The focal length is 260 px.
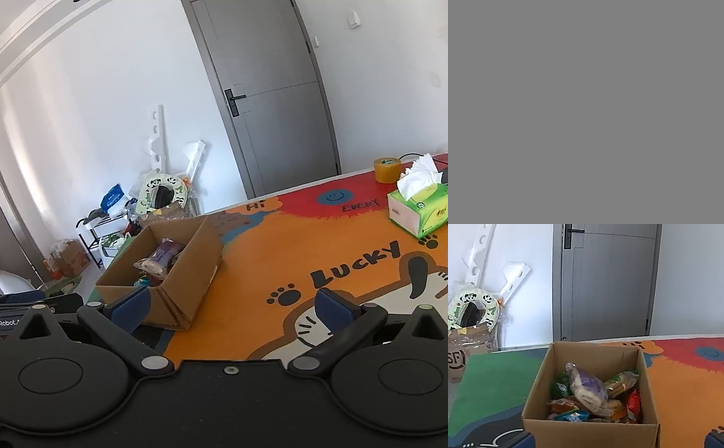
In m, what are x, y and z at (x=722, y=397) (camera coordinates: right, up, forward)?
(0.280, -0.122, 0.475)

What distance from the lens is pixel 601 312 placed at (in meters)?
2.225

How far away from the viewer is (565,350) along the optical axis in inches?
17.96

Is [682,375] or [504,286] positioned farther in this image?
[504,286]

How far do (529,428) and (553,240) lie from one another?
72.57 inches

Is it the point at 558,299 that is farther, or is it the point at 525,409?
the point at 558,299

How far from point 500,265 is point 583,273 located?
0.663 m

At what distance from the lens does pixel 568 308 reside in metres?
2.143

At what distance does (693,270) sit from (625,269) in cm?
63.8

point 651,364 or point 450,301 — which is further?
point 450,301

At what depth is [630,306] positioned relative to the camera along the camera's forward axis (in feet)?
7.430

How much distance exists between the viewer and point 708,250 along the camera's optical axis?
4.762ft

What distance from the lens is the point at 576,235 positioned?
1.939 metres

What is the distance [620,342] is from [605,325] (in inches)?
61.60

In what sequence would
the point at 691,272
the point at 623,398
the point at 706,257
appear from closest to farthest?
the point at 623,398 < the point at 706,257 < the point at 691,272

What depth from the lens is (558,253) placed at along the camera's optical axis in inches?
76.87

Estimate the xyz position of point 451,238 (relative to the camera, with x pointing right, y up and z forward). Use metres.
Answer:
(-1.037, 0.766, 1.699)

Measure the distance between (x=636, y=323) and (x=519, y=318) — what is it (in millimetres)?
1027

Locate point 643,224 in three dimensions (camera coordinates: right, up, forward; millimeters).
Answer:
(451, 948, 2008)

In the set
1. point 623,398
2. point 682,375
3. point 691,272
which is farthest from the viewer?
point 691,272

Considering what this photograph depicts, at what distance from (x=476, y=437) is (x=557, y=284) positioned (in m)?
1.763

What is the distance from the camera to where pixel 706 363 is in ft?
2.028

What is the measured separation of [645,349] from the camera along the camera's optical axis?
26.92 inches
